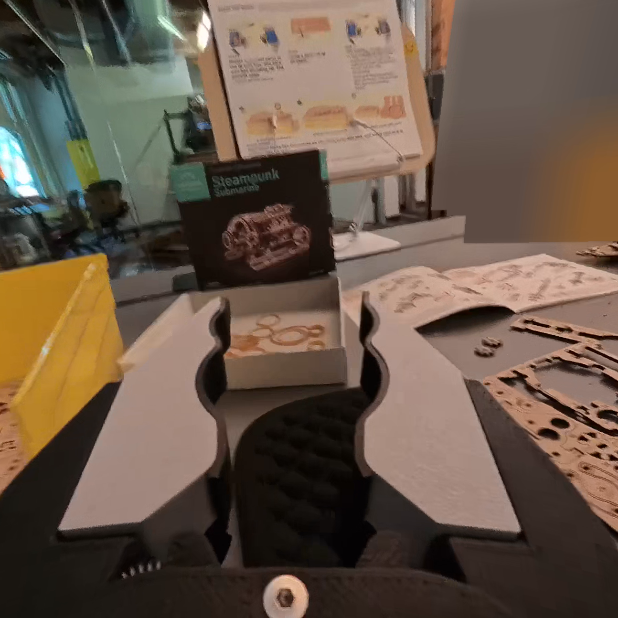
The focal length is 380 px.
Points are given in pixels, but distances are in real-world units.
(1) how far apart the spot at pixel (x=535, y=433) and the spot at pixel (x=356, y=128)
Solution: The spot at pixel (x=535, y=433) and the spot at pixel (x=356, y=128) sit about 51.7 cm from each other.
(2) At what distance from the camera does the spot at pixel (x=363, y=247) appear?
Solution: Seen from the camera, the spot at pixel (x=363, y=247) lies at a depth of 69.2 cm.
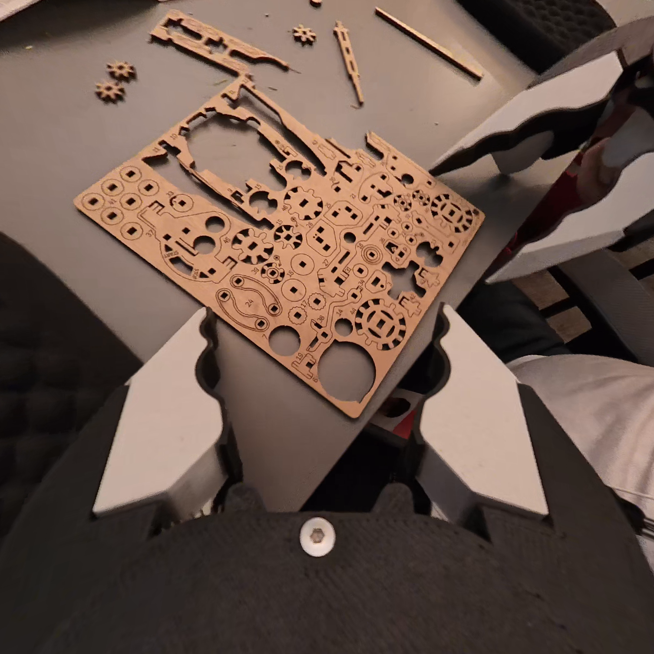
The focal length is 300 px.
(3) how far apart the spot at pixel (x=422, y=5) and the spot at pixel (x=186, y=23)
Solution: The spot at pixel (x=422, y=5) and the spot at pixel (x=186, y=23) sit about 21.1 cm from each other.
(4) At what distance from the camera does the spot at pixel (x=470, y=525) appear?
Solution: Seen from the camera, the spot at pixel (x=470, y=525) lies at a depth of 6.1 cm.
